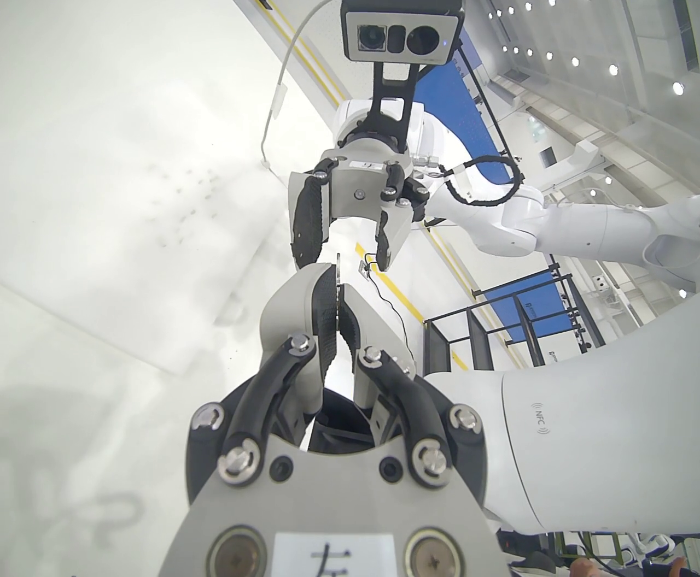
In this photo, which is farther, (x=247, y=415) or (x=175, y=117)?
(x=175, y=117)

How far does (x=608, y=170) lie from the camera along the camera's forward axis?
173.35 inches

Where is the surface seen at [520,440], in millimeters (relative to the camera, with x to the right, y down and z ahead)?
(225, 190, 313)

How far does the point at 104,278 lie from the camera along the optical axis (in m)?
0.186

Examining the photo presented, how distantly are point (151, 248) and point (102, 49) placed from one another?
0.222m

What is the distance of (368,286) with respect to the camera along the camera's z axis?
196.8 cm

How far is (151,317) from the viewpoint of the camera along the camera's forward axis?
0.669 feet

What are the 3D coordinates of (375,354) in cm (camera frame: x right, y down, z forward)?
(1.2, 2.3, 9.1)

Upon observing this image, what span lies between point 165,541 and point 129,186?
27.7cm

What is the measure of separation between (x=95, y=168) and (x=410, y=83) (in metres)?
0.260

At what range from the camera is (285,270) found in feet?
1.126

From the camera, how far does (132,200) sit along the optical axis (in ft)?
0.719

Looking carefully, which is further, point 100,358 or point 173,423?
point 173,423

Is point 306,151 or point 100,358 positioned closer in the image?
point 100,358

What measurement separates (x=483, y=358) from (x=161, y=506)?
2.063m

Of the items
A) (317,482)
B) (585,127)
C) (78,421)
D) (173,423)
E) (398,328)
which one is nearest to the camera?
(317,482)

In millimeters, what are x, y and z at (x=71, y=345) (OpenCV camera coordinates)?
(-176, 37, 160)

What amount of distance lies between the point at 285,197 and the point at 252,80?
0.729 feet

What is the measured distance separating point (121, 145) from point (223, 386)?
9.35 inches

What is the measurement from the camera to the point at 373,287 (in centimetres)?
202.9

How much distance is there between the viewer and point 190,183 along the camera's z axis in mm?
270

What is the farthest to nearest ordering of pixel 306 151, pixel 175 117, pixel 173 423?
pixel 306 151 → pixel 175 117 → pixel 173 423

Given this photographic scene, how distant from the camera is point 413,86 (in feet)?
0.625
